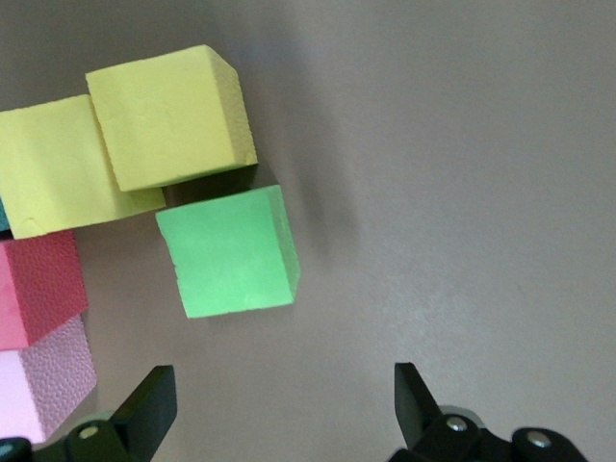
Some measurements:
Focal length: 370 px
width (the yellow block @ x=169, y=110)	7.9 cm
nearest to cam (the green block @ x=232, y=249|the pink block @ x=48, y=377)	the green block
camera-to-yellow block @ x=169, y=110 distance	18.2 cm
